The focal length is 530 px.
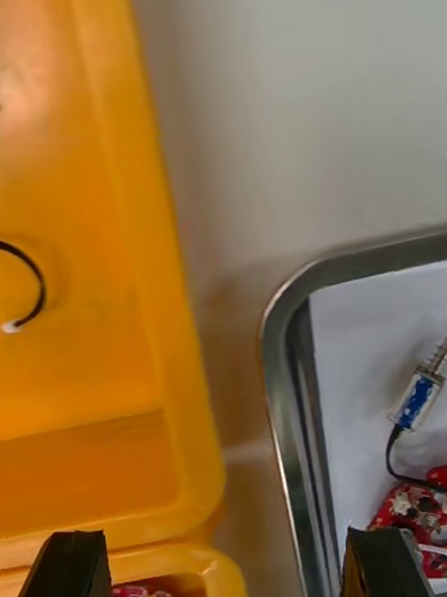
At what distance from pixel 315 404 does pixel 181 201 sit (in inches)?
4.75

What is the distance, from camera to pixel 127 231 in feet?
0.557

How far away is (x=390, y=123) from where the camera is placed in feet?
0.761

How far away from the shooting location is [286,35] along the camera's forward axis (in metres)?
0.217

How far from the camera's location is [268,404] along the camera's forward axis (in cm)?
23.5

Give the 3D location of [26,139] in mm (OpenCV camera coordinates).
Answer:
(-81, -65, 218)

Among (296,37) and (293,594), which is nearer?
(296,37)

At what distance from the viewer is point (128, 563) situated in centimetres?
21.1

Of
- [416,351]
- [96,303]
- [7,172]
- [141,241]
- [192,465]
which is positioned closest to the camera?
[141,241]

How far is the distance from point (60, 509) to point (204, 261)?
0.396ft

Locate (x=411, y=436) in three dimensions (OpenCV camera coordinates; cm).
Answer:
(10.0, 7.4, 28.0)

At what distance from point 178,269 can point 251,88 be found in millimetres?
96

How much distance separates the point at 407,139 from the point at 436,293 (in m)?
0.075

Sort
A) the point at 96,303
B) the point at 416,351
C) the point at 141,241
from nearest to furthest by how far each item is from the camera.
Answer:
1. the point at 141,241
2. the point at 96,303
3. the point at 416,351

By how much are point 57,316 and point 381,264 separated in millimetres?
145

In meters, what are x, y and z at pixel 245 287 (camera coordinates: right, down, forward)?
(0.010, -0.005, 0.249)

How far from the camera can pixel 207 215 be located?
0.238m

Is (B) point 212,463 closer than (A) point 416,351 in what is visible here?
Yes

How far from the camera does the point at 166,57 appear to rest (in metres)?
0.216

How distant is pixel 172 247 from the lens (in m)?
0.173

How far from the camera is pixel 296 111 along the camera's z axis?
0.744 ft

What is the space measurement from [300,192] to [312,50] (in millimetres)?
59
